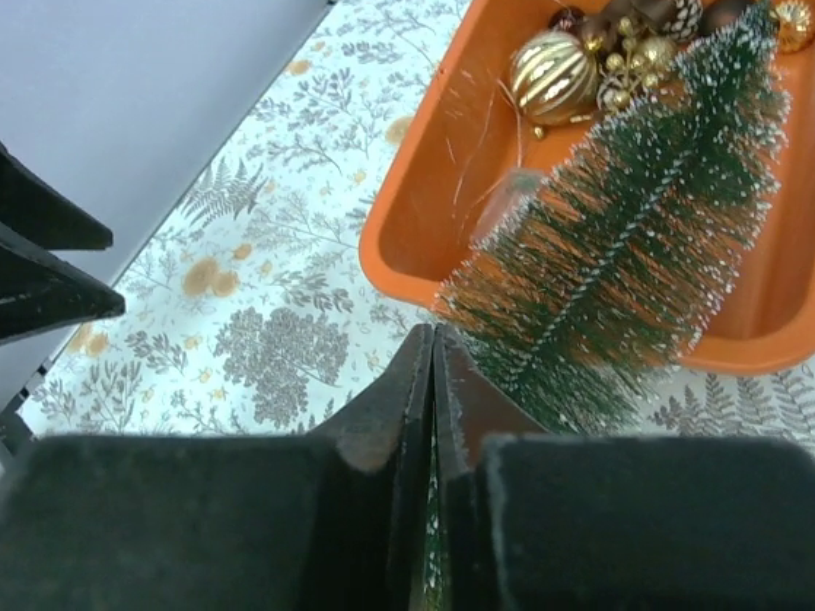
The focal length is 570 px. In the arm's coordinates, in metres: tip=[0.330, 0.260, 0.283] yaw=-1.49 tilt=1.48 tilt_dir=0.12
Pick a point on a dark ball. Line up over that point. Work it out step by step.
Dark ball: at (728, 6)
Spot straight below the gripper: (603, 522)
Gap right in the picture ≈ 0.166 m
Gap up in the picture ≈ 0.351 m
Picture right, in the arm's axes = (cos(yaw), sin(yaw)) = (cos(-1.49), sin(-1.49)) = (0.081, -0.997)
Picture up, in the arm's axes = (-sin(yaw), cos(yaw)) = (0.997, 0.081)
Move = gap right × picture right + gap up × picture up = 0.166 × (0.081, -0.997) + 0.351 × (0.997, 0.081) = (0.363, -0.137) m
New position = tip + move = (0.330, 0.260) + (0.363, -0.137) = (0.693, 0.123) m
Length of the move = √(0.363² + (-0.137)²) = 0.388 m
Lined up before the move (within 0.02 m)? 0.388 ≥ 0.02, so no
